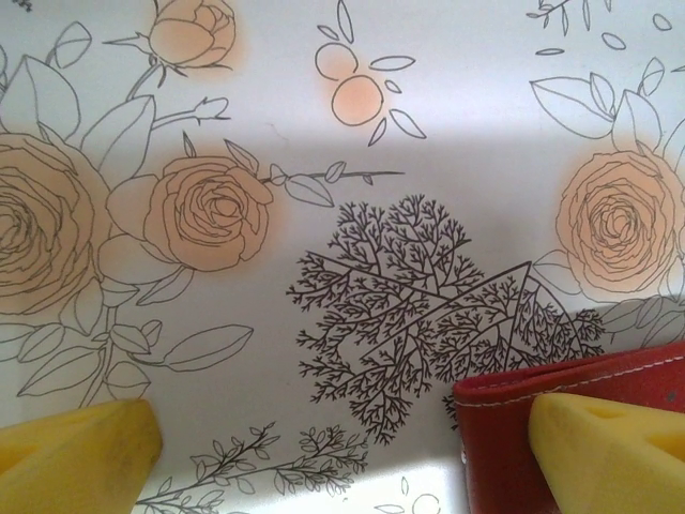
The card holder at pixel (505, 481) sits on which side of the fingers, left or right? -> right
up or down, gripper frame, gripper line to the card holder at pixel (505, 481), how far
I need it in millimeters. -> down by 16 millimeters
In this picture, how far from the camera is the card holder at pixel (505, 481)? I need it in millimeters. -> 95 millimeters
